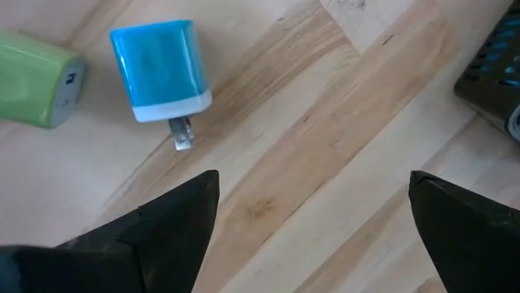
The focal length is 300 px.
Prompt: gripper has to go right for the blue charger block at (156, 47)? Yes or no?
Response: no

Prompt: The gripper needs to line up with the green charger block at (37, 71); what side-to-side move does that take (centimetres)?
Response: 9.4 cm left, more or less.

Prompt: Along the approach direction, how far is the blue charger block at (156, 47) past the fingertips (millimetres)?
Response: Approx. 11 mm.

